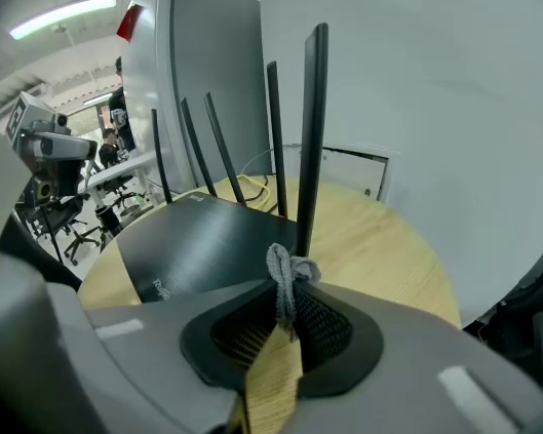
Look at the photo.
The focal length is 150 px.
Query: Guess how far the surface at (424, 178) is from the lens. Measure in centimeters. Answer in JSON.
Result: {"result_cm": 22.3}
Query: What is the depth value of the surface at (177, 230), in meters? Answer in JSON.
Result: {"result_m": 0.196}
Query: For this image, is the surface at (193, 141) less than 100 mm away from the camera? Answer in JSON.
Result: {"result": false}
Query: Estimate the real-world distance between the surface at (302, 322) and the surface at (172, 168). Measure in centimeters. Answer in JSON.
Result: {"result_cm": 51.4}
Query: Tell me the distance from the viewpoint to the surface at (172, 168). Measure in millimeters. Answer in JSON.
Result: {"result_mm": 429}
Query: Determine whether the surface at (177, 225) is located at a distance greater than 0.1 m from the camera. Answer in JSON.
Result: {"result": true}
